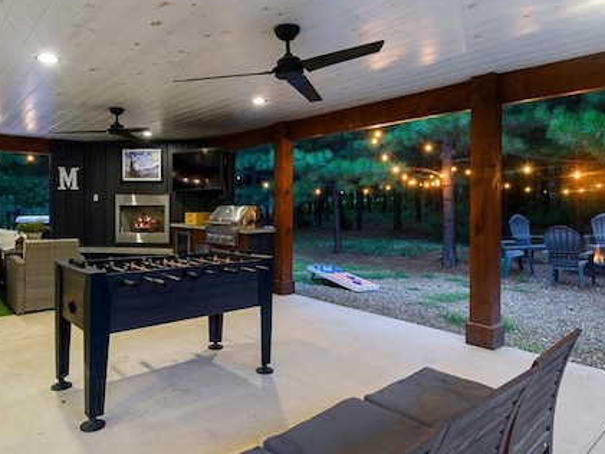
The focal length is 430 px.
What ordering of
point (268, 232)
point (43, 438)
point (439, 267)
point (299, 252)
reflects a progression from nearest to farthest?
point (43, 438), point (268, 232), point (439, 267), point (299, 252)

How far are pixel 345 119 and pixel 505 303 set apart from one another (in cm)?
317

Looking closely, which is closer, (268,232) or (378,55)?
(378,55)

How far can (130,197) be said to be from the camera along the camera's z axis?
780 cm

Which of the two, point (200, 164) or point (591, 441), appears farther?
point (200, 164)

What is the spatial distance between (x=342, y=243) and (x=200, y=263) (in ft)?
27.6

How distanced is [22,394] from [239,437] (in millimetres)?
1619

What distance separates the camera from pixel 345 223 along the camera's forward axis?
12.7m

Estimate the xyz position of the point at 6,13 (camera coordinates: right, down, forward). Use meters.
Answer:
(-1.80, -1.29, 2.41)

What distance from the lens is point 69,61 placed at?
3272 mm

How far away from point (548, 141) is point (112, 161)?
767cm

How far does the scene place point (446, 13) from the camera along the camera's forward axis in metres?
2.64

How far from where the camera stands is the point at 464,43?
3.14 m

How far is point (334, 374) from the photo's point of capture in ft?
11.4

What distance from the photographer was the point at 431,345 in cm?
423

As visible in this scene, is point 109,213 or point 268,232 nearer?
point 268,232

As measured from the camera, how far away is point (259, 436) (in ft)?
8.34

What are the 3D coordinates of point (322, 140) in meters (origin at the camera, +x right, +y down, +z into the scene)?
(0.48, -2.20, 10.83)

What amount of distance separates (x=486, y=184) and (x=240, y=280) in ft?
7.91

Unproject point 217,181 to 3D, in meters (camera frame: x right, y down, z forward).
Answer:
(-1.43, -0.77, 7.15)

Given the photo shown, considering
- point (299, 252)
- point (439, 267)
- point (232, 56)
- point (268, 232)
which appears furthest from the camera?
point (299, 252)

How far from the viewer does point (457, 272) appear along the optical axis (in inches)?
326

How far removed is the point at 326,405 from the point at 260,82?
2797 mm
